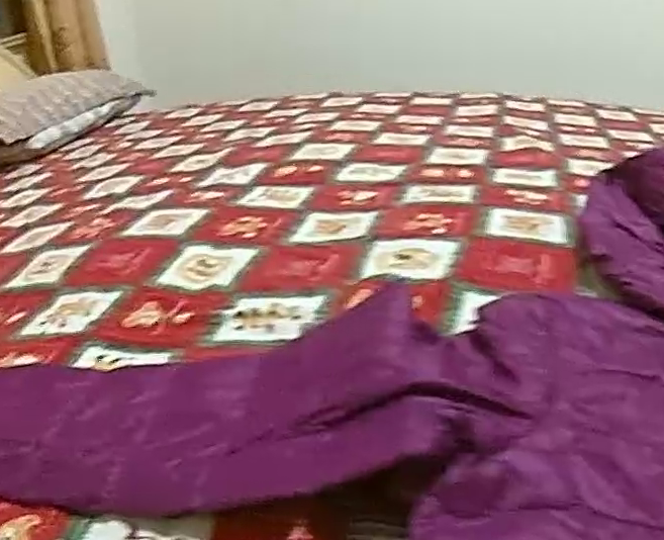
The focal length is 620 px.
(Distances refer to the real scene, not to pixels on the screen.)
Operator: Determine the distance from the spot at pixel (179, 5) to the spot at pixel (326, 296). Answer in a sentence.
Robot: A string stretched from the spot at pixel (179, 5) to the spot at pixel (326, 296) would measure 2.235 m.
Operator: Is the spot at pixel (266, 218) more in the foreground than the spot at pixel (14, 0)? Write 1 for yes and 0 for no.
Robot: 1
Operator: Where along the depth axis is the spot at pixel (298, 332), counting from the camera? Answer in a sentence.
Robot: The depth of the spot at pixel (298, 332) is 0.475 m.
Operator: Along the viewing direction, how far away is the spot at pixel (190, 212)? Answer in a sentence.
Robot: Relative to the camera, the spot at pixel (190, 212) sits at a depth of 0.752 m.
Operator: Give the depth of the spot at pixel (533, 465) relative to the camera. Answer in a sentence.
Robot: The camera sees the spot at pixel (533, 465) at a depth of 0.268 m.
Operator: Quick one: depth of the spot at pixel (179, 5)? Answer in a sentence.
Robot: Looking through the camera, the spot at pixel (179, 5) is about 2.345 m away.
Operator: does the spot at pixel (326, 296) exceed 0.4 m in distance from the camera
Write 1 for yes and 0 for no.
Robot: 1
